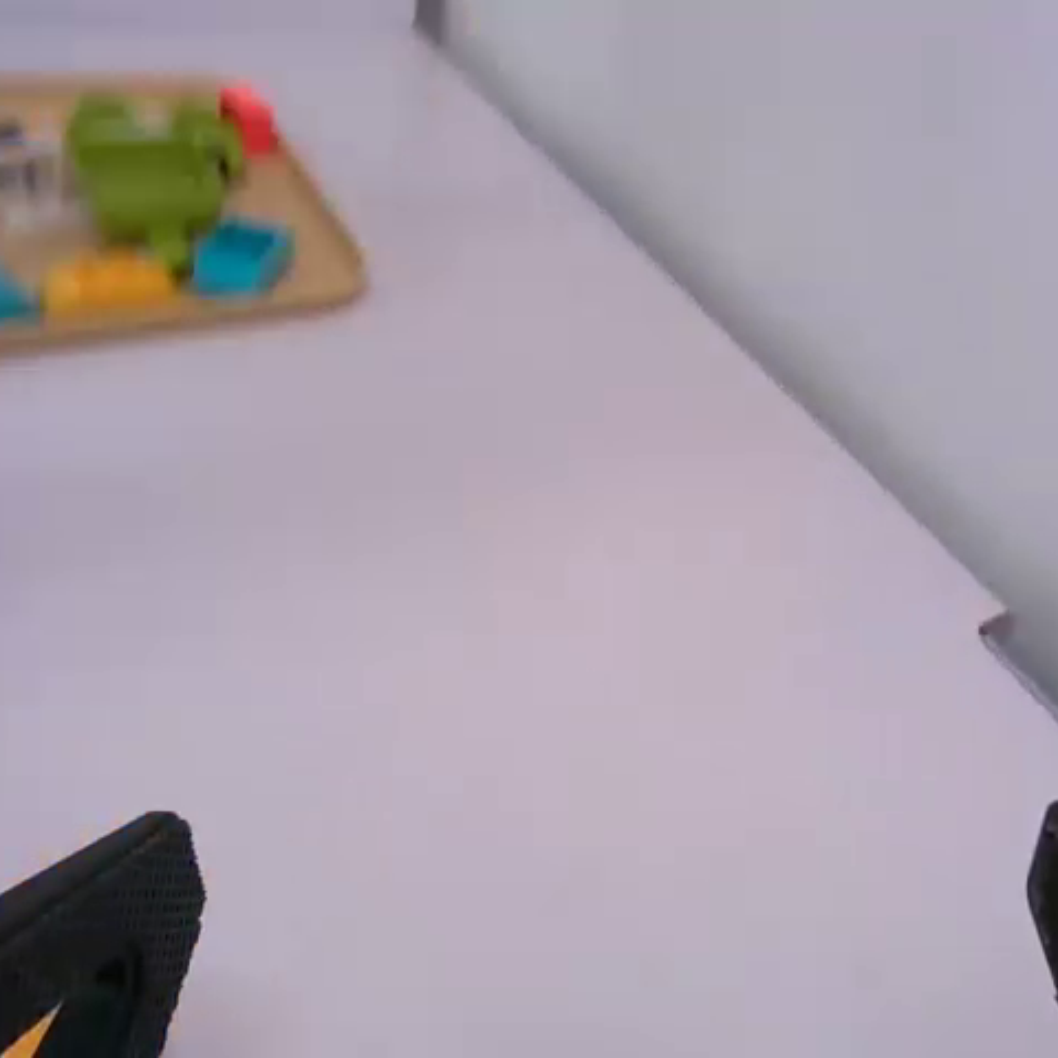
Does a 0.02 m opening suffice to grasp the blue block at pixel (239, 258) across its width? nope
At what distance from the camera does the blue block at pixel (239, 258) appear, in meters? approx. 0.444 m
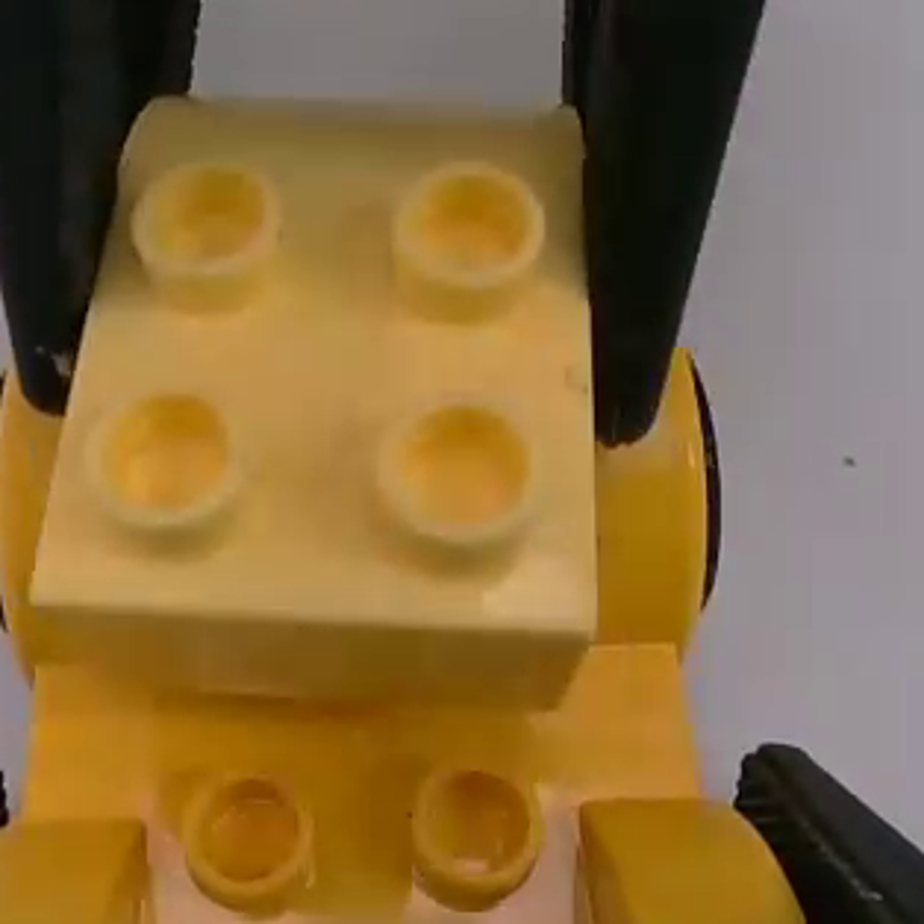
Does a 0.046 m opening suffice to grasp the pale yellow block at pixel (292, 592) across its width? yep
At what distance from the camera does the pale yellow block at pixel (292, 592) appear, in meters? approx. 0.068 m
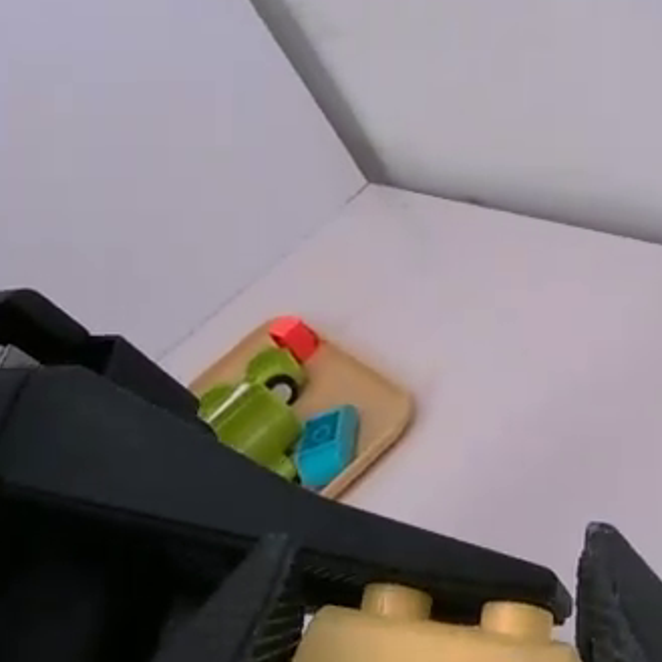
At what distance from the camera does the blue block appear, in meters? approx. 0.521 m
